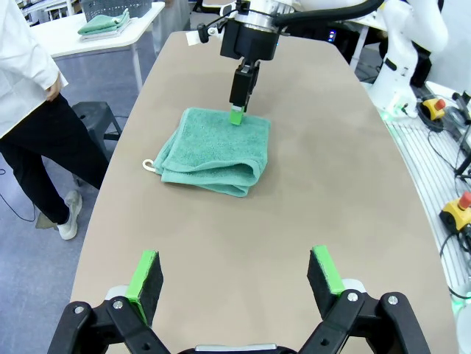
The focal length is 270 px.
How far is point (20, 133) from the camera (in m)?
0.66
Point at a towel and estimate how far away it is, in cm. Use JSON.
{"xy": [214, 144], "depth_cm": 48.7}
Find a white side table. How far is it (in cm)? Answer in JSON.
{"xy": [82, 43], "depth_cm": 82.3}
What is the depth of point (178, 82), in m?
0.63
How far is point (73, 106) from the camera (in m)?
1.30
